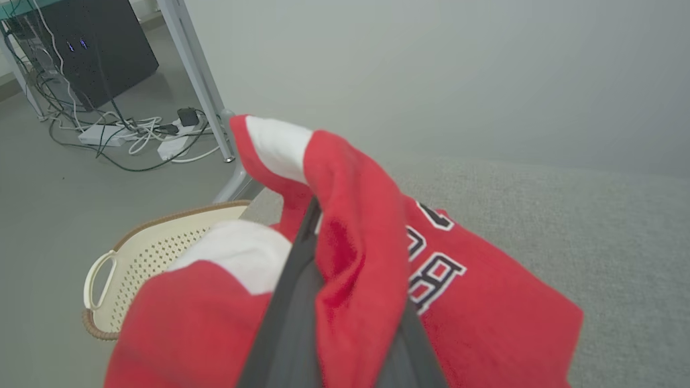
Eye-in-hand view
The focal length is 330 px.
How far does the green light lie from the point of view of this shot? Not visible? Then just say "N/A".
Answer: N/A
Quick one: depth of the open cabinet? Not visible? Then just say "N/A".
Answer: N/A
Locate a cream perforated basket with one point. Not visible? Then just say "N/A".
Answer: 141,252
